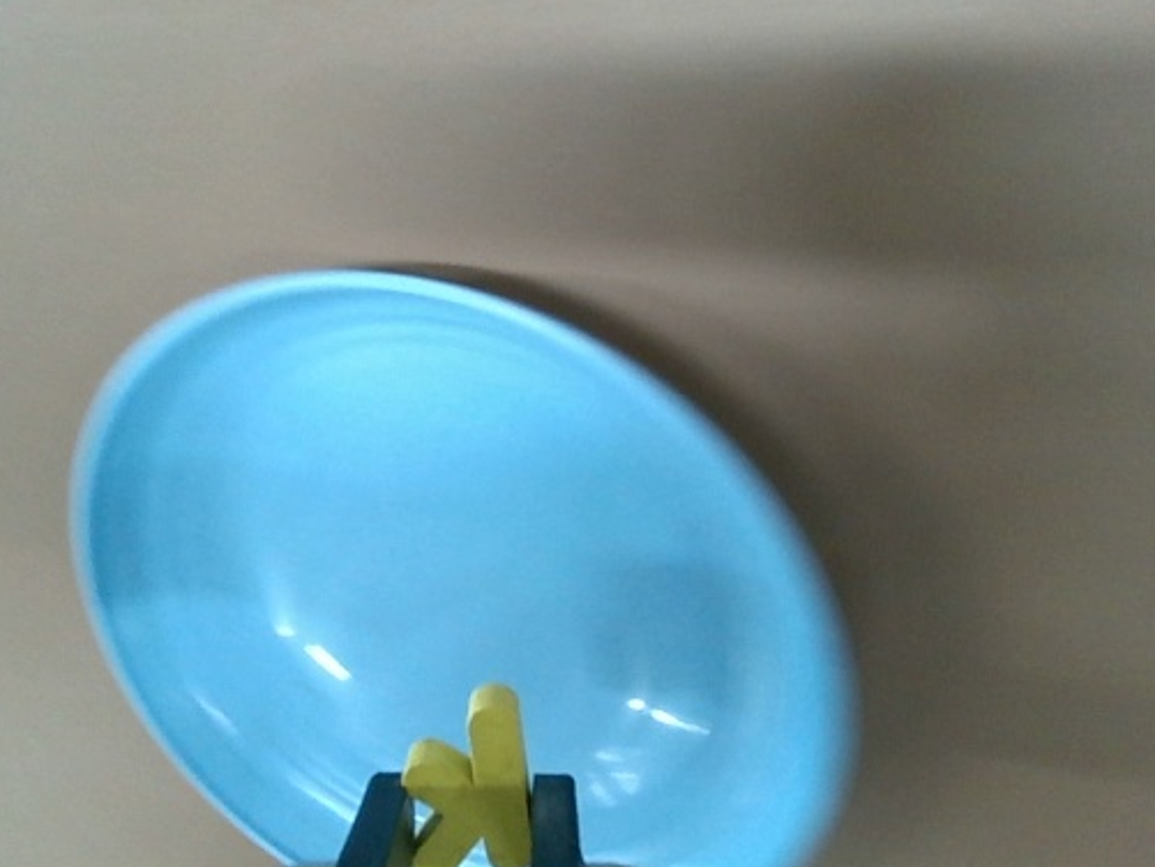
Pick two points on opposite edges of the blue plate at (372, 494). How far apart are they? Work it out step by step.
True size: about 19.6 cm
Edge pixels: (74, 528), (845, 641)
Size in pixels = sqrt((845 - 74)^2 + (641 - 528)^2) = 779 px
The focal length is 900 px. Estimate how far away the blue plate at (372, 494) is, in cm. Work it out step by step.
Depth = focal length * true size / size in pixels = 900 * 19.6 / 779 = 22.6 cm
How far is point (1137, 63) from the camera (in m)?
0.142
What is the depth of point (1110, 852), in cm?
20.6
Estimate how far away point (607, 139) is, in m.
0.173
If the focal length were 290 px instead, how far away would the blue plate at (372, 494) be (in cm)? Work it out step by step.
Depth = focal length * true size / size in pixels = 290 * 19.6 / 779 = 7.3 cm
